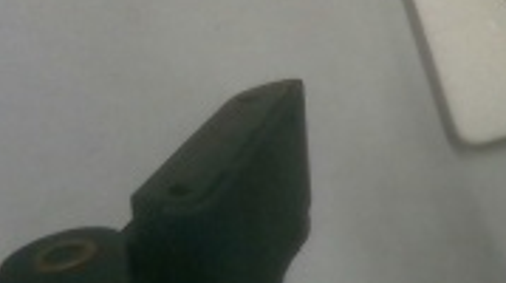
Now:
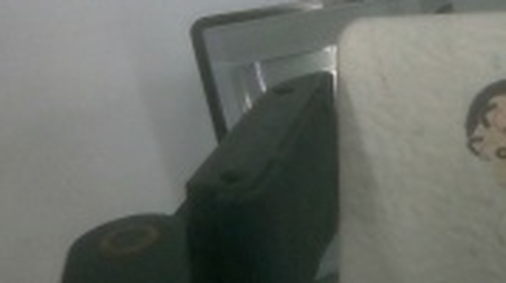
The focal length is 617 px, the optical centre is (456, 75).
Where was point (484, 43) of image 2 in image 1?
moved
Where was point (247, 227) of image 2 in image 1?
on the gripper
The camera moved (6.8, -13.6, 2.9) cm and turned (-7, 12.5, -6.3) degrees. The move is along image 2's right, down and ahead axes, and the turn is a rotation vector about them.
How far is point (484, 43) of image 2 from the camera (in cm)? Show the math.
Match in image 1: it moved, so can't triangulate
Estimated depth ≈ 8.9 cm
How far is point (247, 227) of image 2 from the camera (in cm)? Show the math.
Match in image 1: it moves with the camera, so can't triangulate
Estimated depth ≈ 6.4 cm
